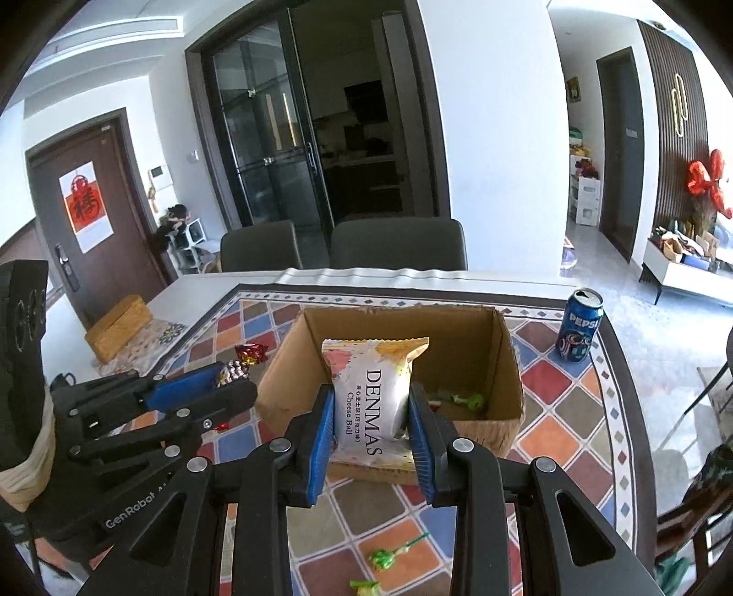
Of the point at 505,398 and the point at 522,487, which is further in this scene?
the point at 505,398

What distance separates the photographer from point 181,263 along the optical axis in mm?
1952

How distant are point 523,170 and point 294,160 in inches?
50.60

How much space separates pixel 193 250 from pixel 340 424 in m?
2.252

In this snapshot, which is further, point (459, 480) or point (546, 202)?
point (546, 202)

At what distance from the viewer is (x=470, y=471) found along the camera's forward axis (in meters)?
0.065

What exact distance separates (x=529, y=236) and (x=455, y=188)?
1.452ft

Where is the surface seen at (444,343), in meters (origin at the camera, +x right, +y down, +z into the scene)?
(0.086, 0.032, 0.321)

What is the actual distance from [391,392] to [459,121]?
1.309 meters

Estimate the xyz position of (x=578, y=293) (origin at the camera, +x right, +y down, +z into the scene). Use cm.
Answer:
(31.0, -3.3, 33.6)

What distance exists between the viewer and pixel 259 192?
5.626ft

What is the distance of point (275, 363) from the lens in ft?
0.891

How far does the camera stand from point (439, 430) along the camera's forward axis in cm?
8.6

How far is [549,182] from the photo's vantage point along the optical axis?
1.007m

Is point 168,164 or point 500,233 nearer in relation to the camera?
point 500,233

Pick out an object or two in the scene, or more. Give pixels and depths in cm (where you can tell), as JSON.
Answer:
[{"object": "Pepsi can", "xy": [580, 331], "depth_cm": 32.9}, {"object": "woven yellow box", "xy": [118, 325]}, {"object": "colourful checkered cloth", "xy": [558, 436], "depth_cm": 28.1}, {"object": "green-wrapped candy", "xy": [472, 400], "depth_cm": 33.0}]

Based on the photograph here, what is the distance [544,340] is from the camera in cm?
42.1

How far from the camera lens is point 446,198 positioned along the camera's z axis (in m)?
1.241
